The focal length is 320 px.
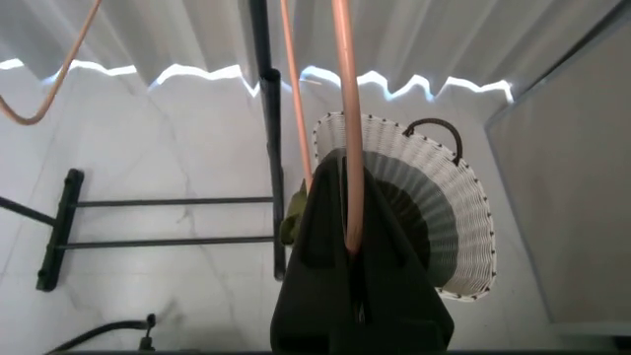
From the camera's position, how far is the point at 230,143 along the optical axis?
1238 mm

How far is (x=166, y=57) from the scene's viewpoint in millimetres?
1273

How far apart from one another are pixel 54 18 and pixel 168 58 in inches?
14.79

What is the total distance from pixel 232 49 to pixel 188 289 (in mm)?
892

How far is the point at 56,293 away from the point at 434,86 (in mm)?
1589

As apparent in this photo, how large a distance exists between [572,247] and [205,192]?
4.044 feet

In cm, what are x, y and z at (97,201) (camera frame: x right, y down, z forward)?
(-75.7, 8.7, 110.8)

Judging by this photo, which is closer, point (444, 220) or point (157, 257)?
point (444, 220)

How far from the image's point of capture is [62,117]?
4.013ft

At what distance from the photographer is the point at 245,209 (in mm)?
1137

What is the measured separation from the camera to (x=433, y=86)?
1.392 meters

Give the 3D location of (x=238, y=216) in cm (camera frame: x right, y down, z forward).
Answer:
(-26.4, 13.9, 112.5)

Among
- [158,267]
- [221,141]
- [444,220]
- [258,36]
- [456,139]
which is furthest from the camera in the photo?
[221,141]

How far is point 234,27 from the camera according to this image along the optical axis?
1.107 metres

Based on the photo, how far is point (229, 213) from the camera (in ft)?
3.700

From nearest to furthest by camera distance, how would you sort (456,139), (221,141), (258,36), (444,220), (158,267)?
(258,36) < (456,139) < (444,220) < (158,267) < (221,141)

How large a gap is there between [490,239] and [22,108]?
1.652 m

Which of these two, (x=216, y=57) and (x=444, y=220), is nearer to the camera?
(x=444, y=220)

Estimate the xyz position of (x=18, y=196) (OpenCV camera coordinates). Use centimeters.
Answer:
(-102.5, 6.9, 109.4)

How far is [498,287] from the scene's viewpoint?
109.8cm

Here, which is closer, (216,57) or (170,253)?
(170,253)

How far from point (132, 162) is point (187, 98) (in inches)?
13.24

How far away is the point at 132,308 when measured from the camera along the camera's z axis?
3.230 feet
